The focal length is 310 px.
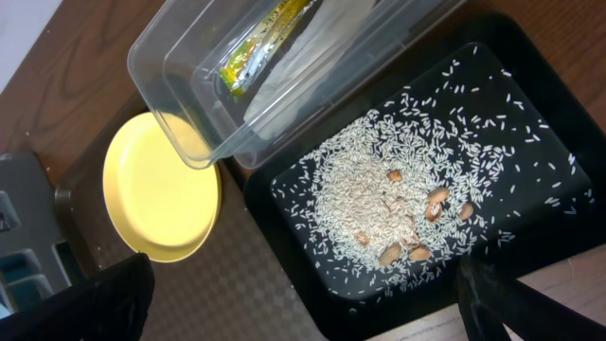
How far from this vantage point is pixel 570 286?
24.8 centimetres

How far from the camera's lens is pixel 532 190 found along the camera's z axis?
25.2 cm

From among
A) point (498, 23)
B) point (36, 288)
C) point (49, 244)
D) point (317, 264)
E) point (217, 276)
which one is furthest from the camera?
point (49, 244)

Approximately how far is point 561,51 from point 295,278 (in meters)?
0.31

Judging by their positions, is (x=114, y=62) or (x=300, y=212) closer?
(x=300, y=212)

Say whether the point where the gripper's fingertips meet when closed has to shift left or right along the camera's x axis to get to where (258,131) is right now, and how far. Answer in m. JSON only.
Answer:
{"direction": "left", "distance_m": 0.041}

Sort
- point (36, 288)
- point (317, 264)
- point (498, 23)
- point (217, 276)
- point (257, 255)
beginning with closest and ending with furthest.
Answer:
point (498, 23) → point (317, 264) → point (257, 255) → point (217, 276) → point (36, 288)

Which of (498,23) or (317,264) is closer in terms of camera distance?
(498,23)

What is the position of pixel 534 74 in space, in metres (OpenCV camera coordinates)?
(0.186, -0.075, 0.242)

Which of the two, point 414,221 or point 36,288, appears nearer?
point 414,221

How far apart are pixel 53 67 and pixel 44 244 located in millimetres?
264

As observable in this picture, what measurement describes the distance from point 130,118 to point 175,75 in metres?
0.15

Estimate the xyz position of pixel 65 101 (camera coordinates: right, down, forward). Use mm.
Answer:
(-354, -102, 460)

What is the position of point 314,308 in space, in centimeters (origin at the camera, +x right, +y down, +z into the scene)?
(1.5, 14.6, 32.2)

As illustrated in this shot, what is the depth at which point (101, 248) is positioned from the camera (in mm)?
449

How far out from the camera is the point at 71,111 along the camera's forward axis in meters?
0.46

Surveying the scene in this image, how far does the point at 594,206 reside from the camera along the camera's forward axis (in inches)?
9.37

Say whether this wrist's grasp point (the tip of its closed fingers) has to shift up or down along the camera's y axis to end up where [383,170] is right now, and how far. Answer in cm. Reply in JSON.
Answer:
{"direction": "up", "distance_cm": 3.3}

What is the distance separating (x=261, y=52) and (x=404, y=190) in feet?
0.64

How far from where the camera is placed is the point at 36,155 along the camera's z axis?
0.49 meters

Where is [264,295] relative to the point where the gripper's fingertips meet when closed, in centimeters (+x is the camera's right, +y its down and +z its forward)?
(-4.1, 11.0, 25.8)

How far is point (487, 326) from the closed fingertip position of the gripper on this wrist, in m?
0.05

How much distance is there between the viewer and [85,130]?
0.45m

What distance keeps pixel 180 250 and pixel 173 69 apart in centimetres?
21.9

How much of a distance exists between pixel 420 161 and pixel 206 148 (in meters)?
0.19

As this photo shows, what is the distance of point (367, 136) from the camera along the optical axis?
29.8 cm

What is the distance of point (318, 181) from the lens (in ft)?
1.05
